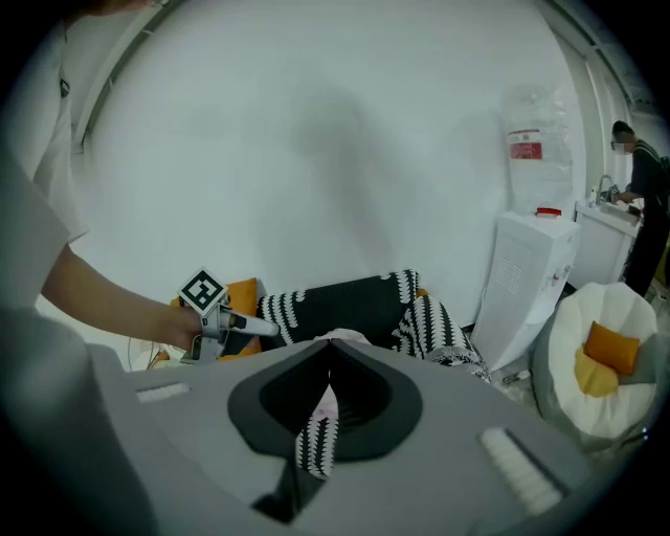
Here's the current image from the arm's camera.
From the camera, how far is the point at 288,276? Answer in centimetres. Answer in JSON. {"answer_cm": 78.1}
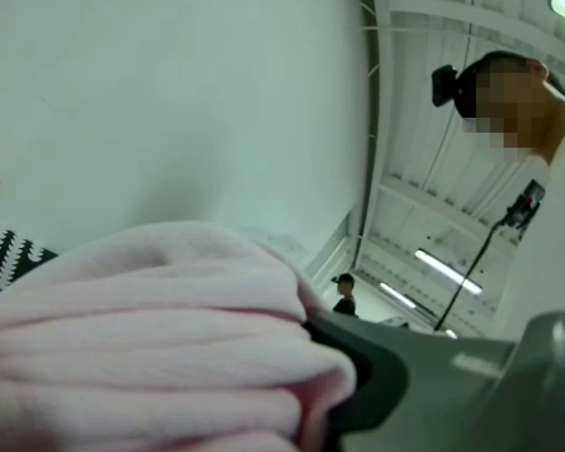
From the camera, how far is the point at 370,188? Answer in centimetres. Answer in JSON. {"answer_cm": 297.1}
